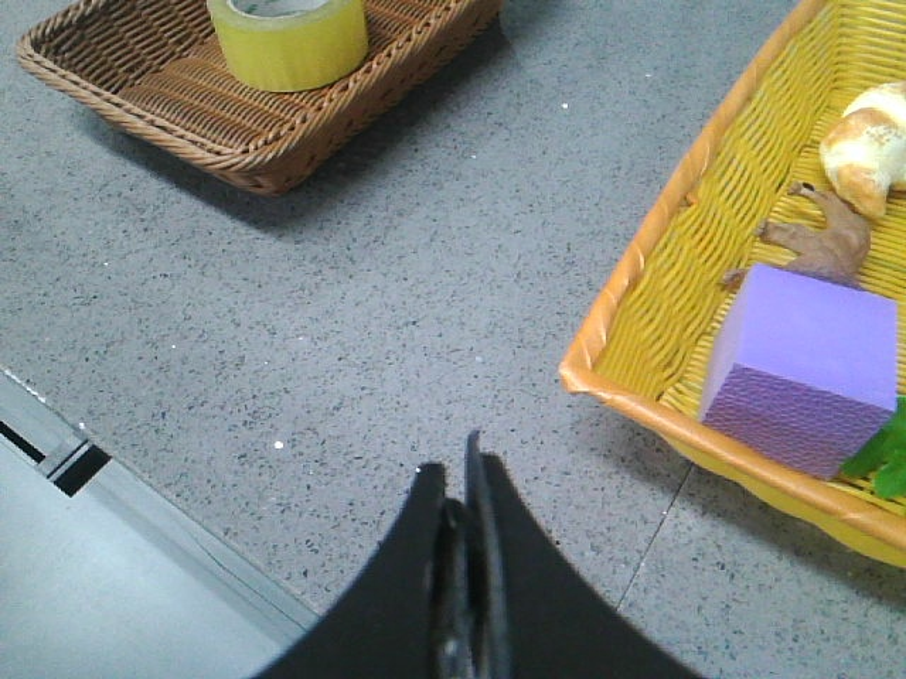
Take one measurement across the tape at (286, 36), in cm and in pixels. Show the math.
Real span ≈ 10.5 cm
Opposite edges: (220, 45), (367, 45)
Span in pixels = 367 − 220 = 147 px
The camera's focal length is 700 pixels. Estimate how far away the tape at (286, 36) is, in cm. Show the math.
Distance from the camera = focal length × real span / span in pixels = 700 × 10.5 / 147 = 50.0 cm
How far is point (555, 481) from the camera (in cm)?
33.2
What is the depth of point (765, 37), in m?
0.548
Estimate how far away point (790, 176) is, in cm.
43.1
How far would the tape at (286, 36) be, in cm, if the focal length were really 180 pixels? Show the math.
Distance from the camera = focal length × real span / span in pixels = 180 × 10.5 / 147 = 12.9 cm
